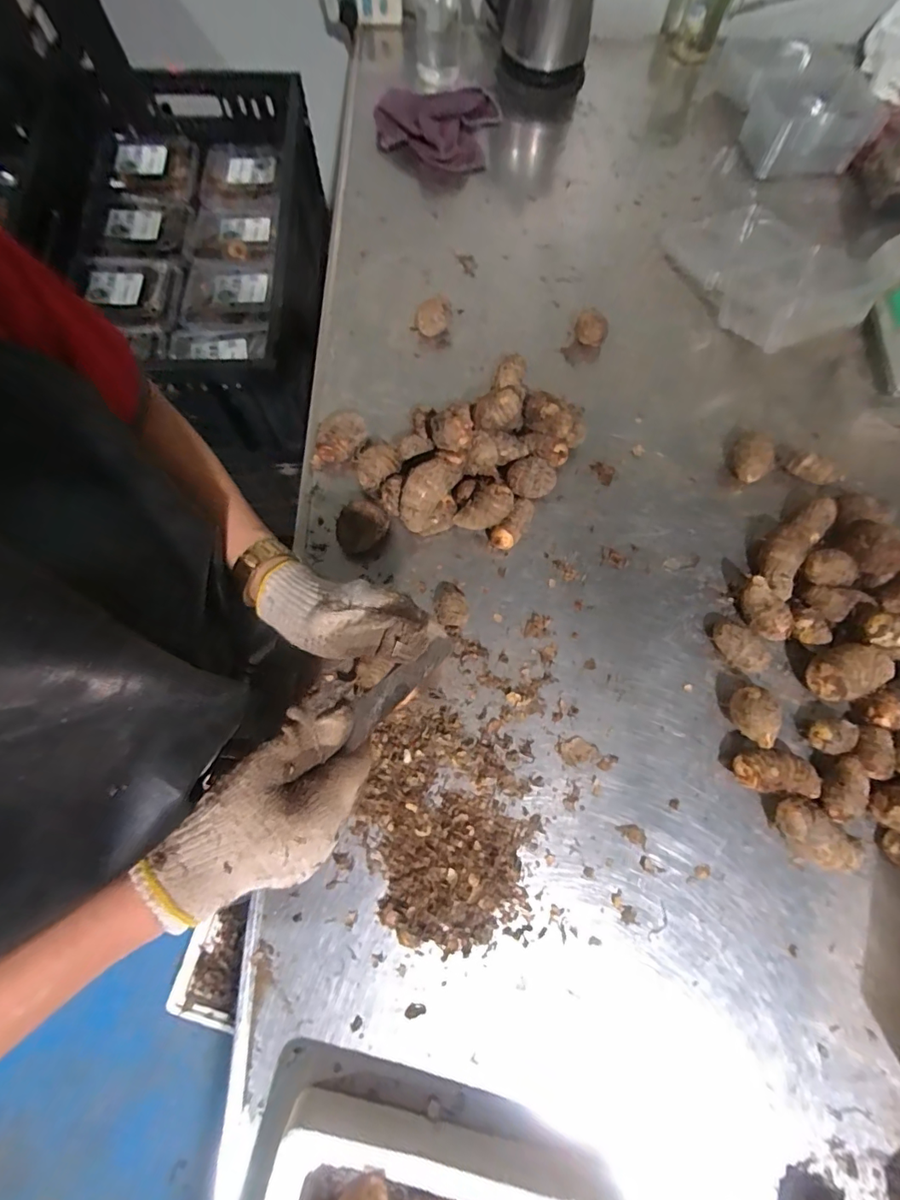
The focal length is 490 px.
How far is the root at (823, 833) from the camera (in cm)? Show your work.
Edges: (777, 802), (857, 869)
True span: about 10.4 cm
Span in pixels = sqrt((857 - 777)^2 + (869 - 802)^2) = 104 px
Distance from the camera = focal length * true span / span in pixels = 490 * 10.4 / 104 = 49.0 cm
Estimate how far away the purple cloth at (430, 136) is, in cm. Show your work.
Edges: (373, 119), (502, 119)
True span: about 21.3 cm
Span in pixels = 502 - 373 = 129 px
Distance from the camera = focal length * true span / span in pixels = 490 * 21.3 / 129 = 80.9 cm
